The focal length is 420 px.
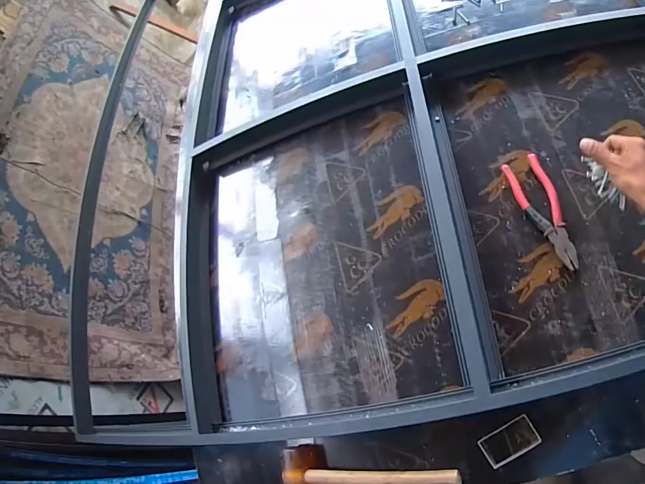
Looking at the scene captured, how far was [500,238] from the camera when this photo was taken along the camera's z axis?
1.945ft

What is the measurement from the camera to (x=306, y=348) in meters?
0.703

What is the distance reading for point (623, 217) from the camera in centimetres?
50.7

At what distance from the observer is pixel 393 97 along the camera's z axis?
2.542 ft

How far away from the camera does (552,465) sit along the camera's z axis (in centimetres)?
45.8

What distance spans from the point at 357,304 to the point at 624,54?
0.662 meters

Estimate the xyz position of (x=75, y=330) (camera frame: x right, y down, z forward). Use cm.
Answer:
(-72.5, 22.7, 103.1)

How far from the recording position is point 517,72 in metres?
0.666

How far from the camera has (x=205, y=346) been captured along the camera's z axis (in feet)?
2.572

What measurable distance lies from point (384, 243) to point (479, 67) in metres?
0.373

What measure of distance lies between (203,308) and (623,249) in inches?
29.69

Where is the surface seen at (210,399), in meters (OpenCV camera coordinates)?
(-0.229, 0.287, 0.747)

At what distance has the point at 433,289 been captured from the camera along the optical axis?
622mm

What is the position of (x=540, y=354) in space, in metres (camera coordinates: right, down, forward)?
(0.296, 0.158, 0.511)

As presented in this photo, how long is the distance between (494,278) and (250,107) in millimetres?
1946

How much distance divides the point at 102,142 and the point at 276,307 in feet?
3.192

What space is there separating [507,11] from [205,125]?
729 mm

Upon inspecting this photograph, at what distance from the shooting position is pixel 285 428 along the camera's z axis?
669 mm
